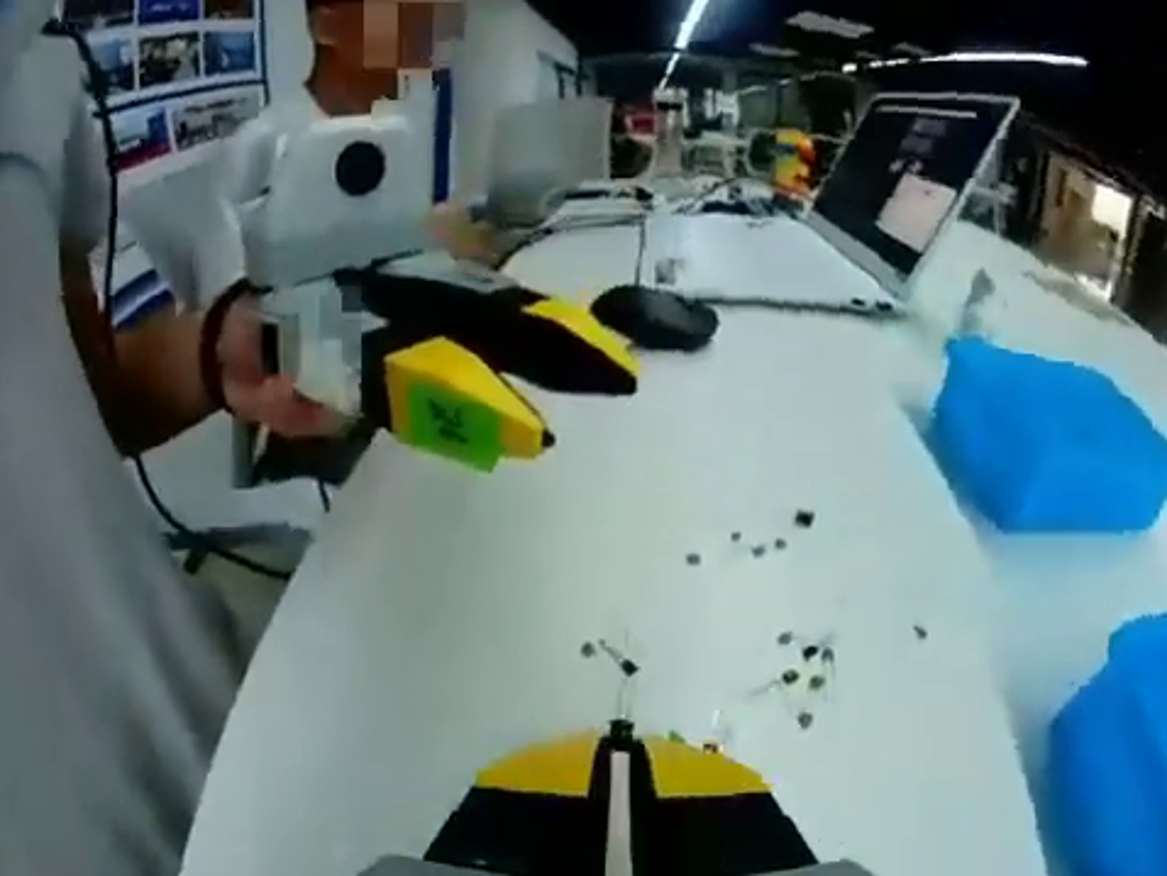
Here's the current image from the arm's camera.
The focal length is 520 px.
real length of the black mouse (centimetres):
9.0
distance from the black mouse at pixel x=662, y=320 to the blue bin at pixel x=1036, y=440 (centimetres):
25.1
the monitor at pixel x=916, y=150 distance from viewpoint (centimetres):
39.6
